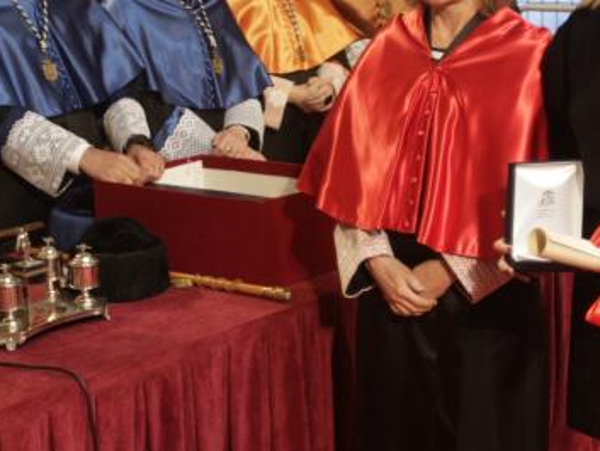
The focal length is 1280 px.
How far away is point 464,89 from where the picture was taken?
2.31 m

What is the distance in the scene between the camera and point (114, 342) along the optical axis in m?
2.32

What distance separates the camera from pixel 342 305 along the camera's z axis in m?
2.65

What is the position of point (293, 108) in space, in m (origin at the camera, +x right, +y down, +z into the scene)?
(-0.02, -0.41, 4.41)

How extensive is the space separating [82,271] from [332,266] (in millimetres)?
561

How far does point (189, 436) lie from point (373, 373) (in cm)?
39

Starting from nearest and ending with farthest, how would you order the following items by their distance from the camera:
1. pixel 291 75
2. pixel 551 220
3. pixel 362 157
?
1. pixel 551 220
2. pixel 362 157
3. pixel 291 75

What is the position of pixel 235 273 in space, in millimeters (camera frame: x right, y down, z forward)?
(-131, 96, 2595)

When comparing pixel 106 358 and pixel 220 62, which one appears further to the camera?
pixel 220 62

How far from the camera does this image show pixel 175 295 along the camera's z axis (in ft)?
8.52

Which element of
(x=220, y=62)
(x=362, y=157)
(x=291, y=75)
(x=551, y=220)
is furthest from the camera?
(x=291, y=75)

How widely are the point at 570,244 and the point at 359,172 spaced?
57 cm

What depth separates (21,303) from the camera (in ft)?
7.61

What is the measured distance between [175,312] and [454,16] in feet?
2.56

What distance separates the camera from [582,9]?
221cm

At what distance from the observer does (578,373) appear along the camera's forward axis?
2.28 m

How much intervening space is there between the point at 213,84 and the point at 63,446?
185 cm

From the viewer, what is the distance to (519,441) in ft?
8.06

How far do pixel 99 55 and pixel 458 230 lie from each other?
135cm

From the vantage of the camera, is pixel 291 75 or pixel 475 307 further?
pixel 291 75

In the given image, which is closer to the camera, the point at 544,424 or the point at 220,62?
the point at 544,424

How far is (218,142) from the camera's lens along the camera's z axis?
141 inches

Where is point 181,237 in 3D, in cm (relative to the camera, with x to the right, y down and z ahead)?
(-25, 2, 264)
